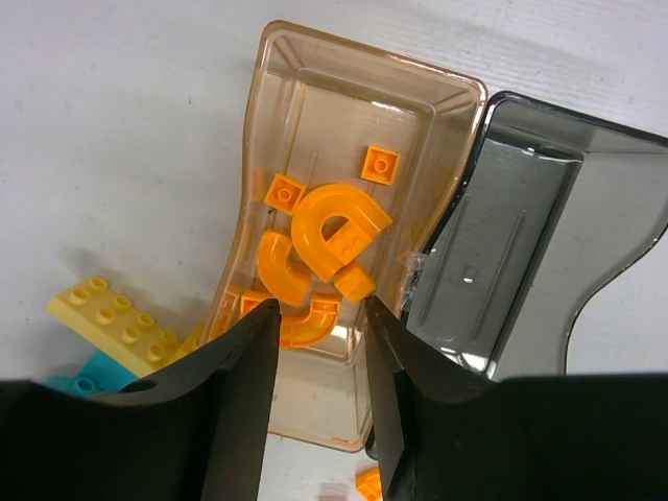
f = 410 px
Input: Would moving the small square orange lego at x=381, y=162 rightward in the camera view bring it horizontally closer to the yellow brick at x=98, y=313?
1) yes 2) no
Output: 2
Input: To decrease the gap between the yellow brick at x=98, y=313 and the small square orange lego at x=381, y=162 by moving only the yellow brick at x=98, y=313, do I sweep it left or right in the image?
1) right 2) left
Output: 1
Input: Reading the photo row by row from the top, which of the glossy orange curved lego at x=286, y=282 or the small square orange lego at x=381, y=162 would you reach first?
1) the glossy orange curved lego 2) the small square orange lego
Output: 2
